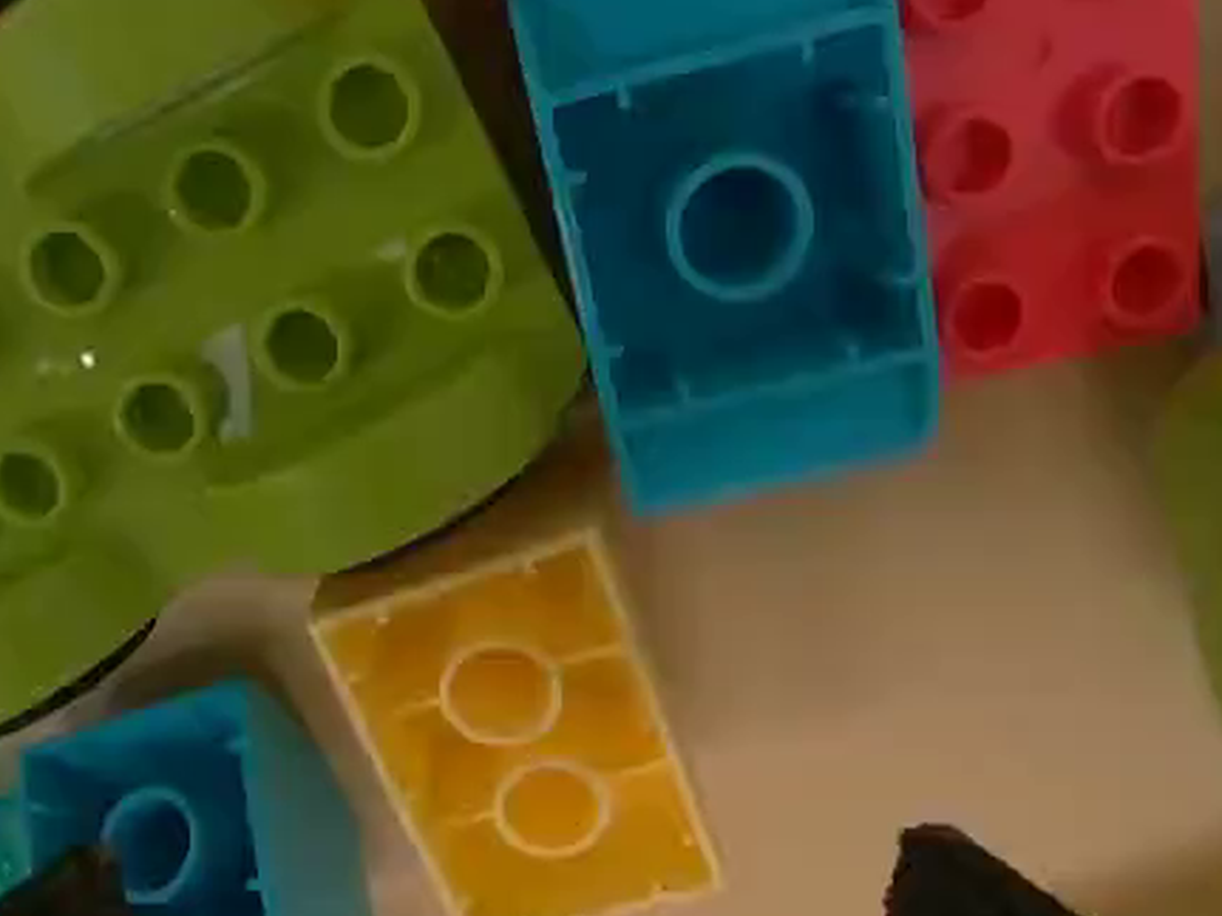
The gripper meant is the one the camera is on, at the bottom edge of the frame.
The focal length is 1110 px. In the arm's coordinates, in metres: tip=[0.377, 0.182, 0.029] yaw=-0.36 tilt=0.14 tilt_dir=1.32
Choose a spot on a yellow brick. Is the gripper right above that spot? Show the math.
Yellow brick: pixel (514, 733)
Where the gripper would land: (517, 718)
Error right in the picture ≈ 0.000 m
Error up in the picture ≈ -0.002 m
Picture right, in the arm's axes = (cos(yaw), sin(yaw)) = (cos(-0.36), sin(-0.36)) = (0.936, -0.352)
Picture up, in the arm's axes = (-sin(yaw), cos(yaw)) = (0.352, 0.936)
Move = error right · picture right + error up · picture up = 0.000 · (0.936, -0.352) + (-0.002) · (0.352, 0.936) = (-0.001, -0.002) m
New position = tip + move = (0.377, 0.182) + (-0.001, -0.002) = (0.376, 0.180) m
Distance to move = √((-0.001)² + (-0.002)²) = 0.002 m
Lined up (within 0.02 m)? 0.002 < 0.02, so yes
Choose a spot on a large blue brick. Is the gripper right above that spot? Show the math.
Large blue brick: pixel (727, 174)
Where the gripper would land: (517, 718)
Error right in the picture ≈ 0.021 m
Error up in the picture ≈ 0.058 m
Picture right, in the arm's axes = (cos(yaw), sin(yaw)) = (cos(-0.36), sin(-0.36)) = (0.936, -0.352)
Picture up, in the arm's axes = (-sin(yaw), cos(yaw)) = (0.352, 0.936)
Move = error right · picture right + error up · picture up = 0.021 · (0.936, -0.352) + 0.058 · (0.352, 0.936) = (0.040, 0.047) m
New position = tip + move = (0.377, 0.182) + (0.040, 0.047) = (0.417, 0.229) m
Distance to move = √(0.040² + 0.047²) = 0.062 m
Lined up (within 0.02 m)? 0.062 ≥ 0.02, so no
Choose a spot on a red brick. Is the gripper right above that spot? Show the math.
Red brick: pixel (1039, 72)
Where the gripper would land: (517, 718)
Error right in the picture ≈ 0.052 m
Error up in the picture ≈ 0.067 m
Picture right, in the arm's axes = (cos(yaw), sin(yaw)) = (cos(-0.36), sin(-0.36)) = (0.936, -0.352)
Picture up, in the arm's axes = (-sin(yaw), cos(yaw)) = (0.352, 0.936)
Move = error right · picture right + error up · picture up = 0.052 · (0.936, -0.352) + 0.067 · (0.352, 0.936) = (0.072, 0.044) m
New position = tip + move = (0.377, 0.182) + (0.072, 0.044) = (0.449, 0.226) m
Distance to move = √(0.072² + 0.044²) = 0.084 m
Lined up (within 0.02 m)? 0.084 ≥ 0.02, so no
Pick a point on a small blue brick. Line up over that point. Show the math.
Small blue brick: pixel (216, 838)
Where the gripper would land: (517, 718)
Error right in the picture ≈ -0.037 m
Error up in the picture ≈ -0.019 m
Picture right, in the arm's axes = (cos(yaw), sin(yaw)) = (cos(-0.36), sin(-0.36)) = (0.936, -0.352)
Picture up, in the arm's axes = (-sin(yaw), cos(yaw)) = (0.352, 0.936)
Move = error right · picture right + error up · picture up = -0.037 · (0.936, -0.352) + (-0.019) · (0.352, 0.936) = (-0.041, -0.005) m
New position = tip + move = (0.377, 0.182) + (-0.041, -0.005) = (0.336, 0.177) m
Distance to move = √((-0.041)² + (-0.005)²) = 0.041 m
Lined up before the move (within 0.02 m)? 0.041 ≥ 0.02, so no
